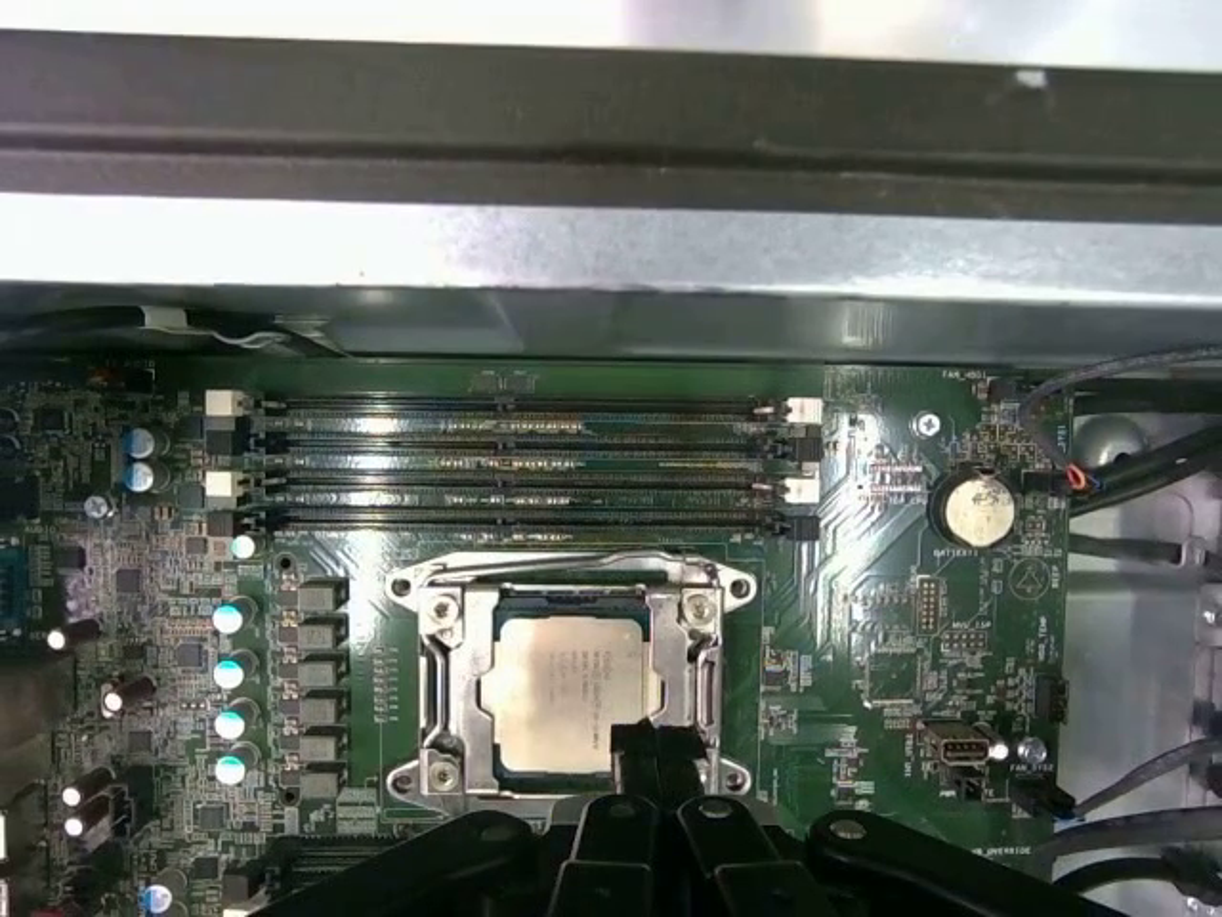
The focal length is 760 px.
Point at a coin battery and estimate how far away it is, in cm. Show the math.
Location: (976, 509)
Endpoints: (927, 508), (1016, 508)
Size in the image = 1016 - 927 = 89 px
Real size ≈ 2.4 cm
Distance from the camera = focal length · real size / size in the image = 760 · 2.4 / 89 = 20.5 cm
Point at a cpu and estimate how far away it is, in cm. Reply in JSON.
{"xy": [575, 690], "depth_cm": 20.8}
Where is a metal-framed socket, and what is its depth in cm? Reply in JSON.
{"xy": [442, 661], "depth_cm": 20.9}
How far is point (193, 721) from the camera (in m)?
0.212
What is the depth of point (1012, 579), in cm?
22.0
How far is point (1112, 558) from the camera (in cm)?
23.8
